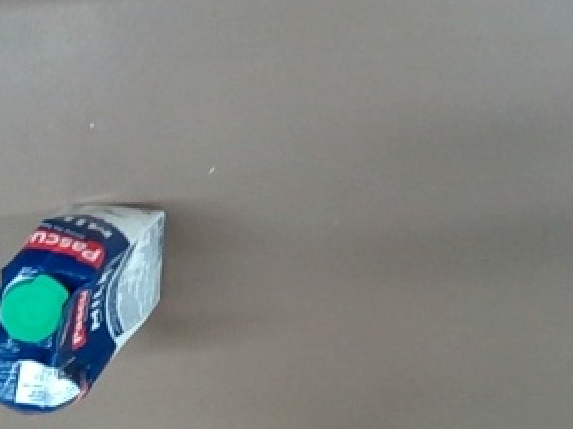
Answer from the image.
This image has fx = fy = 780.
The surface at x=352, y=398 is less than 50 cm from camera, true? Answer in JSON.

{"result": false}

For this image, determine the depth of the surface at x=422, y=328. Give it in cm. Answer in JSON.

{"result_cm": 60.7}

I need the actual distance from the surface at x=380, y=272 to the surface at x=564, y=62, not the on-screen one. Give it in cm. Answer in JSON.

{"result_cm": 20.6}

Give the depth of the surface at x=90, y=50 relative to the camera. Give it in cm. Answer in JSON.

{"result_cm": 55.3}

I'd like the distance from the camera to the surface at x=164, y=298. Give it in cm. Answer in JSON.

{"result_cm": 59.2}

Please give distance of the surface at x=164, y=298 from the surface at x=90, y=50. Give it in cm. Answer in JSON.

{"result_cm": 19.3}

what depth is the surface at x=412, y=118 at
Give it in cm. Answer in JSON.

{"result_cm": 57.5}

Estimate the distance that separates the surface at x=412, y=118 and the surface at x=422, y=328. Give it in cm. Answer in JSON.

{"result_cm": 16.3}

